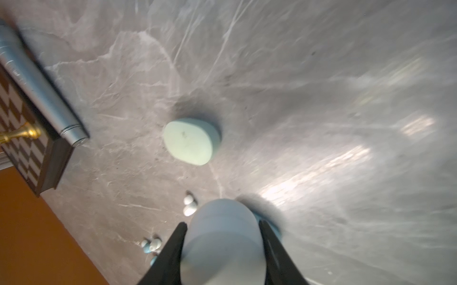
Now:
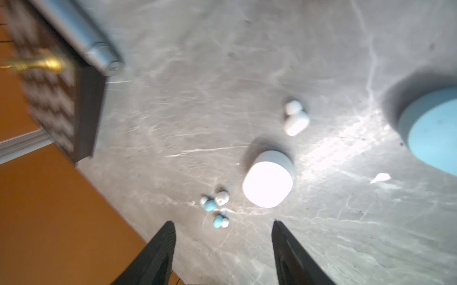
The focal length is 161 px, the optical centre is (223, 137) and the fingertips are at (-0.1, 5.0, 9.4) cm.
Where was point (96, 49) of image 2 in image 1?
[70, 130]
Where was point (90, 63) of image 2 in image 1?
[63, 135]
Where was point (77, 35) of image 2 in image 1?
[57, 120]
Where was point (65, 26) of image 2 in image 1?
[48, 111]
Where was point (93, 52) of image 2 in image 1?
[67, 131]
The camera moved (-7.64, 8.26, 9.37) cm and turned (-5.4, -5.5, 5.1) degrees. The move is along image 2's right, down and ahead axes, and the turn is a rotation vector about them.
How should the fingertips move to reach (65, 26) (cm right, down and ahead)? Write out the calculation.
Same point in image 1: (48, 111)
Lens distortion: small
Corrected for the turn = (48, 111) rotated by (5.4, 5.5, -5.1) degrees = (74, 112)
Disparity in y = 112 - 26 = 86 px
Pixels from centre = 112 - 137 = -25 px
Depth = (focal length * move down - pixels from centre * move ahead) / disparity = (161 * 8.26 - (-25) * 9.37) / 86 = (1329.86 - (-234.25)) / 86 = 1564.11 / 86 = 18.2 cm
Right of the camera ~ -17.9 cm
Down from the camera ~ -12.0 cm
Offset = (right, down, depth) - fingertips = (-17.9, -12.0, 18.2) - (-0.1, 5.0, 9.4) = (-17.8, -17.0, 8.8) cm
Between the fingers? no
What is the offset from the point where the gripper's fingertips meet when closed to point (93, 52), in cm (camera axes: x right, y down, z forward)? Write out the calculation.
Same point in image 1: (67, 131)
Lens distortion: small
Corrected for the turn = (67, 131) rotated by (5.4, 5.5, -5.1) degrees = (93, 129)
Disparity in y = 129 - 52 = 77 px
Pixels from centre = 129 - 137 = -8 px
Depth = (focal length * move down - pixels from centre * move ahead) / disparity = (161 * 8.26 - (-8) * 9.37) / 77 = (1329.86 - (-74.96)) / 77 = 1404.82 / 77 = 18.2 cm
Right of the camera ~ -14.7 cm
Down from the camera ~ -9.1 cm
Offset = (right, down, depth) - fingertips = (-14.7, -9.1, 18.2) - (-0.1, 5.0, 9.4) = (-14.6, -14.1, 8.8) cm
Between the fingers? no
